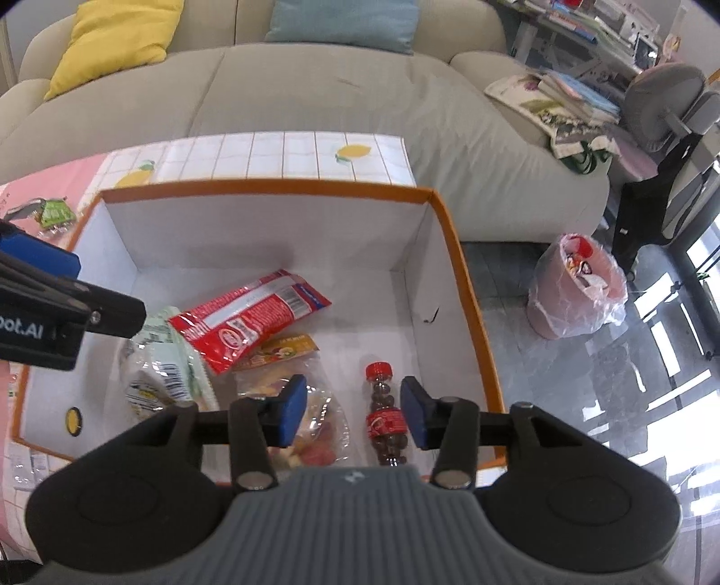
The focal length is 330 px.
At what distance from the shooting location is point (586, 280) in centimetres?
69.2

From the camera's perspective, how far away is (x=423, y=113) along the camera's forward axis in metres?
0.587

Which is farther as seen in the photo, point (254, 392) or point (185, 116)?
point (185, 116)

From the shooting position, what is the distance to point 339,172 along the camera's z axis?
17.61 inches

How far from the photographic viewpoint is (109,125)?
47.6cm

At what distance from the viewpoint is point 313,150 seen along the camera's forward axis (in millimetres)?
470

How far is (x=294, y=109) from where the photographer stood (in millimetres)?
535

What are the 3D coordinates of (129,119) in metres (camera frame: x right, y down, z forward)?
(-0.457, -0.374, 0.492)

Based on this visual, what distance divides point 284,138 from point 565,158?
65.1 centimetres

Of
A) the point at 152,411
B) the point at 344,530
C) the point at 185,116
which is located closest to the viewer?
the point at 344,530

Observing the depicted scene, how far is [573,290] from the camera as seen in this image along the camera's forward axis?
651mm

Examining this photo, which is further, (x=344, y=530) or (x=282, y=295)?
(x=282, y=295)

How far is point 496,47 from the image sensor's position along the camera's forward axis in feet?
3.066

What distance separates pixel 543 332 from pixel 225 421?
90.2 centimetres

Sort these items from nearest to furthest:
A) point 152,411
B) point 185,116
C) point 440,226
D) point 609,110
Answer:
point 152,411 → point 440,226 → point 185,116 → point 609,110

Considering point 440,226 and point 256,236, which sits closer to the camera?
point 440,226

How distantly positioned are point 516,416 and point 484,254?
96.1 cm

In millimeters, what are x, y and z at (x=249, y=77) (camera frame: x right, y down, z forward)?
(-237, -505, 603)

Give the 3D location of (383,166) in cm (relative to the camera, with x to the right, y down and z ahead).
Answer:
(4.1, -20.3, 47.0)

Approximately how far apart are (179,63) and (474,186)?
0.834 m

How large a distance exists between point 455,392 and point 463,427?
0.520 ft

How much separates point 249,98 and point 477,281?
29.06 inches

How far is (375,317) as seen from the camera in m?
0.324
